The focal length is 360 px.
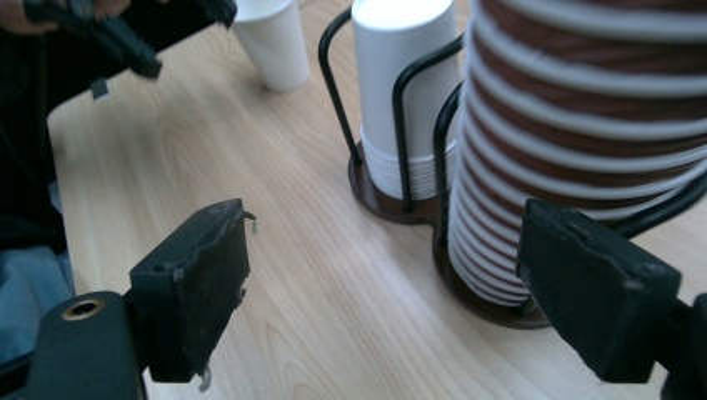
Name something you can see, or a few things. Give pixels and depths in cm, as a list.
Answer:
- single white cup (272,39): 35.1 cm

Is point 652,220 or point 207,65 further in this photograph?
point 207,65

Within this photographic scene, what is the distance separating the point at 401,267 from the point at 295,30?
258mm

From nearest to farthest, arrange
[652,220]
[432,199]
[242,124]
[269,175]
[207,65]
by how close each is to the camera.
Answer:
[652,220] < [432,199] < [269,175] < [242,124] < [207,65]

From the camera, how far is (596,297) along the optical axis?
6.8 cm

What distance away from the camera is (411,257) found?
0.264m

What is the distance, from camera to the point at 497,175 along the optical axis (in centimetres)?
13.5

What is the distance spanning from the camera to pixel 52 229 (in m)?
0.367

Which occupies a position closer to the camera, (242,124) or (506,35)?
(506,35)

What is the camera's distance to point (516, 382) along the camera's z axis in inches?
8.17

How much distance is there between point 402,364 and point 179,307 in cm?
19.2

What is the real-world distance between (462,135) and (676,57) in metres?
0.073

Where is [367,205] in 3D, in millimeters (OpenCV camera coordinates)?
(12, 5, 288)

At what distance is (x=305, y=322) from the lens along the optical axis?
0.252 metres

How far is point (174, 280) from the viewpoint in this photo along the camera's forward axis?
62mm

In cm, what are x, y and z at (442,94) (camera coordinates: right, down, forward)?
(5.2, -6.1, 20.9)

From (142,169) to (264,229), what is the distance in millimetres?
174

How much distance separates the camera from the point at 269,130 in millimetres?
374
